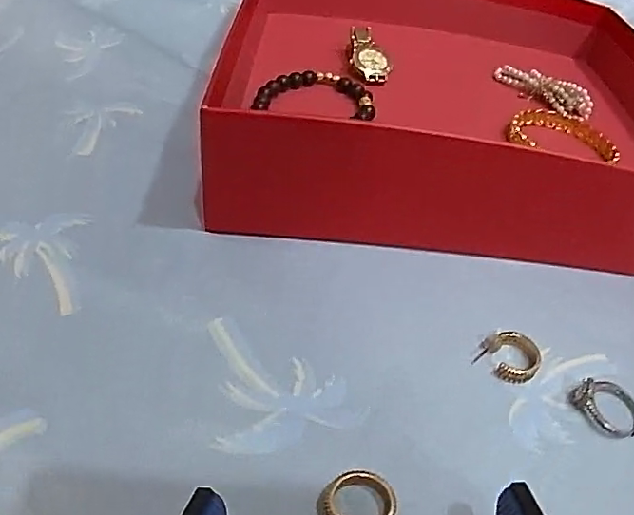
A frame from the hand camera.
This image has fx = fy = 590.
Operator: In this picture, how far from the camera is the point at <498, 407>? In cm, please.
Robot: Roughly 16.0 centimeters.
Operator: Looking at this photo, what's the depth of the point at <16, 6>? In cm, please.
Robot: 34.8 centimeters, roughly.
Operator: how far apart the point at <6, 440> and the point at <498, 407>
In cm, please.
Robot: Roughly 13.9 centimeters in a straight line.
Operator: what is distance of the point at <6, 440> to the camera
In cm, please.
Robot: The depth is 13.4 centimeters.
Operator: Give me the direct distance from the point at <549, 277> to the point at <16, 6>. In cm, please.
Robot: The distance is about 38.1 centimeters.
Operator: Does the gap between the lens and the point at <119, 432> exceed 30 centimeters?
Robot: no
